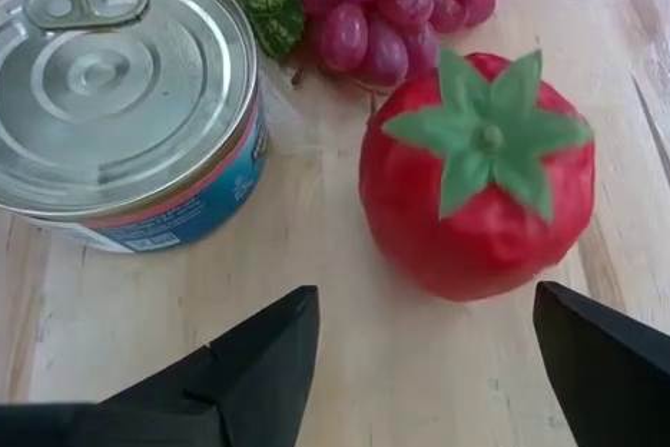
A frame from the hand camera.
Please say if the tin can @ <95, 98> is on the left or right of the tool. Answer in JSON. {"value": "left"}
How far must I push the gripper forward so the fingertips line up with the red tomato @ <478, 176> (millimetres)? Answer in JSON. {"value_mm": 7}
Tell me whether the tin can @ <95, 98> is above or below the gripper axis in the wrist view, and how far. In millimetres, please. Answer in JSON. Positive means up. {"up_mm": 45}
How far does the arm still need to advance before the fingertips are even with the tin can @ <95, 98> (millimetres)? Answer in JSON. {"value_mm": 35}
What's the horizontal offset of the red tomato @ <478, 176> from the tool tip in this view (millimetres)? Answer in JSON. Use signs: + is left. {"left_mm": -9}
Vertically, in the tool's frame, how far is it from the tool tip's line to the red tomato @ <478, 176> (millimetres)? Answer in JSON. Count up as positive. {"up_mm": 30}
